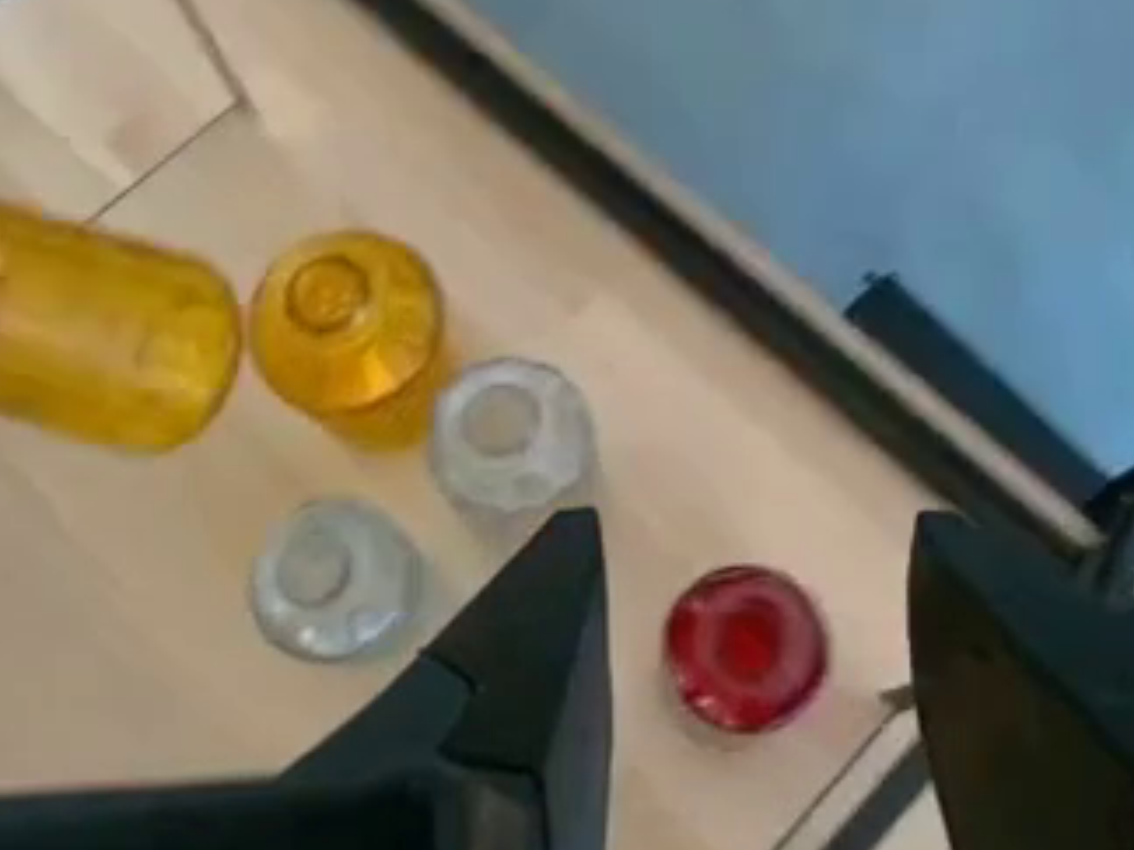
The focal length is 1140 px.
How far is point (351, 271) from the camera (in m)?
0.404
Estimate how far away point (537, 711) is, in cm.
7.1
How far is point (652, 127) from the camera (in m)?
1.547
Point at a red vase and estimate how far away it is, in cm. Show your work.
Location: (743, 648)
Endpoints: (747, 564), (747, 732)
Size in pixels = 732 − 564 = 168 px
Actual size ≈ 4.9 cm
Distance = focal length × actual size ÷ size in pixels = 1140 × 4.9 ÷ 168 = 33.2 cm
